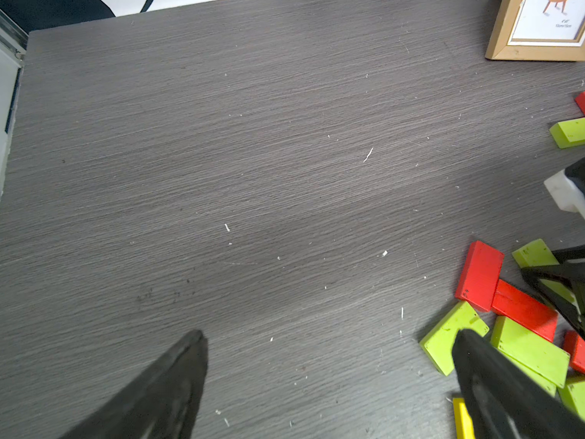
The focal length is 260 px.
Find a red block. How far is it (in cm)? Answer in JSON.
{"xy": [515, 304], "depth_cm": 25.0}
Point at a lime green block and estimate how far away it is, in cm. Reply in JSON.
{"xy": [461, 317], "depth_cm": 24.3}
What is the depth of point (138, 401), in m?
0.065
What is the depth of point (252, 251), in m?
0.279
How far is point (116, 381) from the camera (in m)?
0.234
